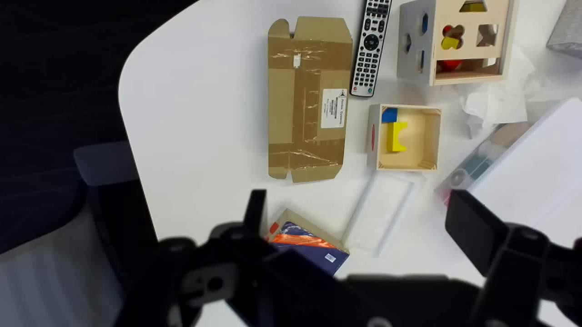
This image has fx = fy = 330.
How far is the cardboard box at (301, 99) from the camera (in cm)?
65.2
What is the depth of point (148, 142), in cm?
69.0
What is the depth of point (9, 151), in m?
1.497
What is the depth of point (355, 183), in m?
0.767
